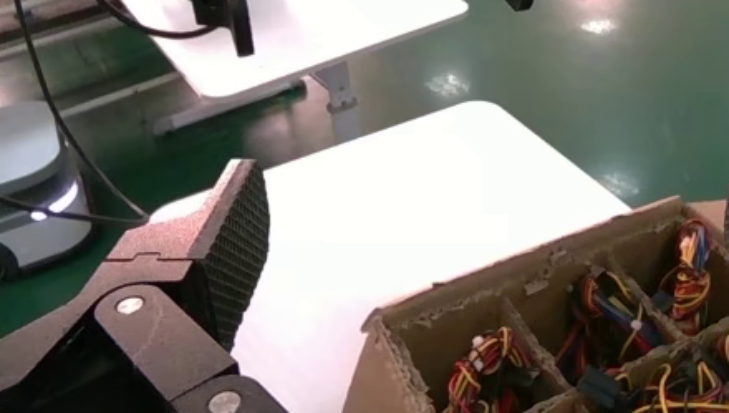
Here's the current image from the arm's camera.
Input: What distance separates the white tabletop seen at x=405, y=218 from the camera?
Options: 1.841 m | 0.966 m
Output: 0.966 m
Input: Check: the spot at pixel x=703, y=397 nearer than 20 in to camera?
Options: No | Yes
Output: Yes
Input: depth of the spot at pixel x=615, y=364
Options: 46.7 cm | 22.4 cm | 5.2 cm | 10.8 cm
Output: 46.7 cm
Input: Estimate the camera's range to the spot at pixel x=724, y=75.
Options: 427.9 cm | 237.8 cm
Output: 237.8 cm
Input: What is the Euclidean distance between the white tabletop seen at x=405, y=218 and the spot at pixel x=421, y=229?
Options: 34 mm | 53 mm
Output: 34 mm
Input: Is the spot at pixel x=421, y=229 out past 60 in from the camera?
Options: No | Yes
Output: No
